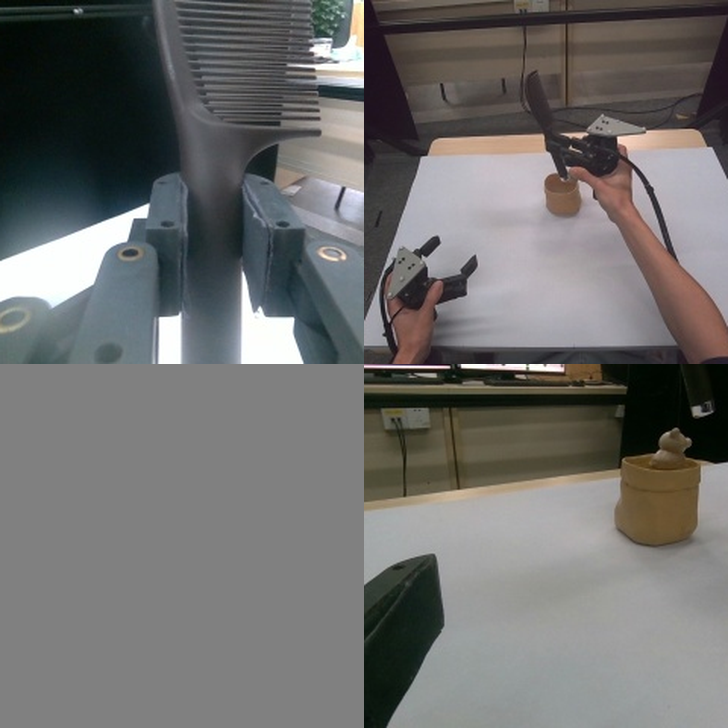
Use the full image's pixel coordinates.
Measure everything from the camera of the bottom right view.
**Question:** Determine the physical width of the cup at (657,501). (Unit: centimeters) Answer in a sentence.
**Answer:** To grasp the cup at (657,501), the gripper must open about 7.6cm.

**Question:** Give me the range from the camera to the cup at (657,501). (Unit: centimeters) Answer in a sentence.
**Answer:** Along the camera's viewing axis, the cup at (657,501) is 31.0cm out.

